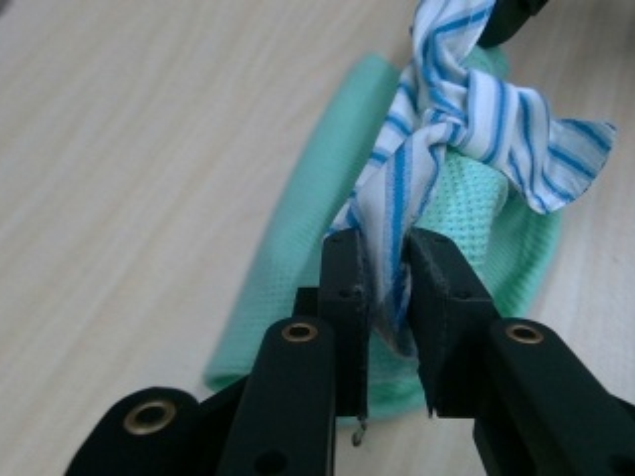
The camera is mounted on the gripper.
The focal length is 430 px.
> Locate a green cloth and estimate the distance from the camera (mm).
(318, 187), 199 mm
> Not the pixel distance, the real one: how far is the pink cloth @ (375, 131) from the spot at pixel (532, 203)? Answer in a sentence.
I don't see any pink cloth in this image.
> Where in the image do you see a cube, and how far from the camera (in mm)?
I'd need a view that shows the cube, and this one doesn't.
